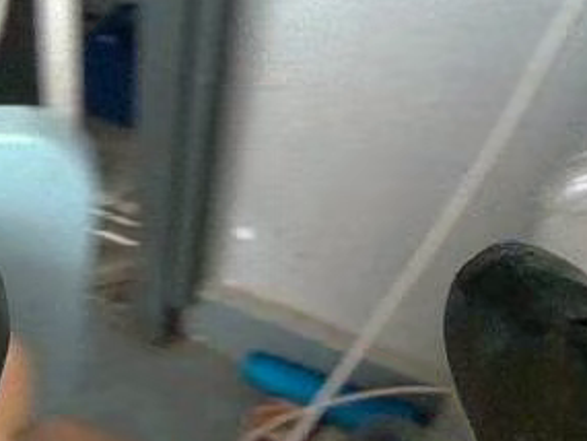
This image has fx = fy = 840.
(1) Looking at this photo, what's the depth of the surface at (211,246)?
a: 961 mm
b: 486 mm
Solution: a
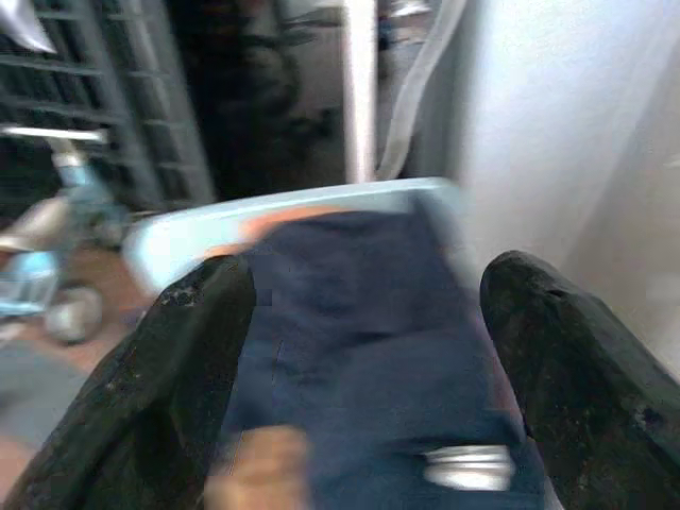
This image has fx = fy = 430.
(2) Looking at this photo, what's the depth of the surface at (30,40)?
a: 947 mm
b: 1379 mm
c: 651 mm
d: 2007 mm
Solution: a
